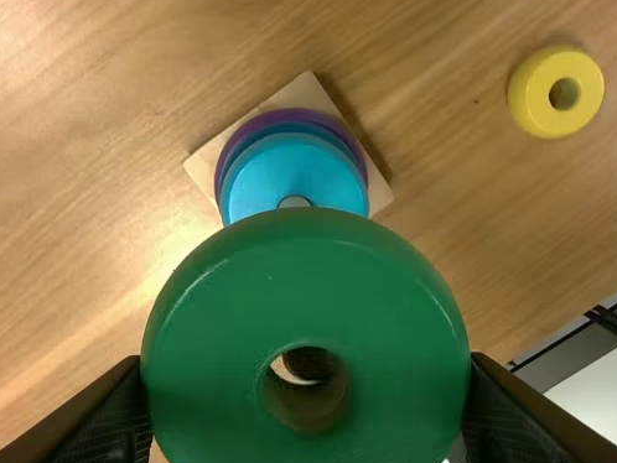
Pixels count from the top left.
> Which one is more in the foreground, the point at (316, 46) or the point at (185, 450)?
point at (185, 450)
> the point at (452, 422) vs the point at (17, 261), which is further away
point at (17, 261)
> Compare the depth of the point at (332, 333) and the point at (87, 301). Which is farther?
point at (87, 301)
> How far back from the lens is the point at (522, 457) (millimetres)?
69
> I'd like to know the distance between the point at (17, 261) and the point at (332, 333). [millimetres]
270
